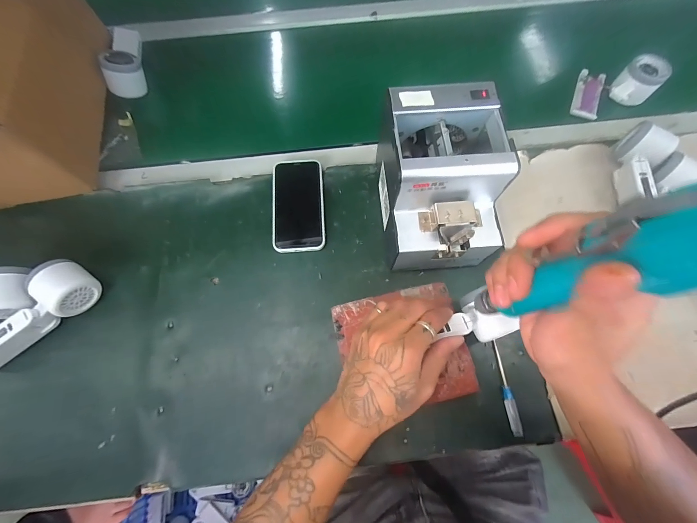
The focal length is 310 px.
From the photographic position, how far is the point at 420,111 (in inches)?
13.56

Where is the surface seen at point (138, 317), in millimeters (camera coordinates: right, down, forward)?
(-282, 75, 413)

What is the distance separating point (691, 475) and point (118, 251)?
64.8cm

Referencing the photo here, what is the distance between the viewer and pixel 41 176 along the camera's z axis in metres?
0.418

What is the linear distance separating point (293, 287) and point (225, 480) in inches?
9.28

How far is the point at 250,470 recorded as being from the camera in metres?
0.357

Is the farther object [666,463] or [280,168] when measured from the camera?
[280,168]

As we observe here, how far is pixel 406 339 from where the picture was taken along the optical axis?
27.9 cm

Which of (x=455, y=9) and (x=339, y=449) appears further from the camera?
(x=455, y=9)

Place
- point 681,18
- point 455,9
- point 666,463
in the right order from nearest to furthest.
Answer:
point 666,463 → point 455,9 → point 681,18

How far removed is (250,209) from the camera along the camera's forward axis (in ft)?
1.522

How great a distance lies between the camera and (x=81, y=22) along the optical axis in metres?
0.499

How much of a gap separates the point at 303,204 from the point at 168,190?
0.207m

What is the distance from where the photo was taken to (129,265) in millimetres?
433

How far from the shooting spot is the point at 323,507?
26.7 centimetres

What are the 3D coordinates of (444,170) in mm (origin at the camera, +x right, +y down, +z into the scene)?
(99, -93, 317)

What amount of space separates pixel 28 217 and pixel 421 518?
0.721m

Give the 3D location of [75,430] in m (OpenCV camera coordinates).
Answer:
(-0.373, 0.231, 0.420)

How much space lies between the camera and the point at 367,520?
0.458 metres

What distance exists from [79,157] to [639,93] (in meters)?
0.874

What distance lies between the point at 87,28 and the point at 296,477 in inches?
28.77

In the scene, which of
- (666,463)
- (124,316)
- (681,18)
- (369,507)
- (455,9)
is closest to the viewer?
(666,463)

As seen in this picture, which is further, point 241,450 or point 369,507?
point 369,507
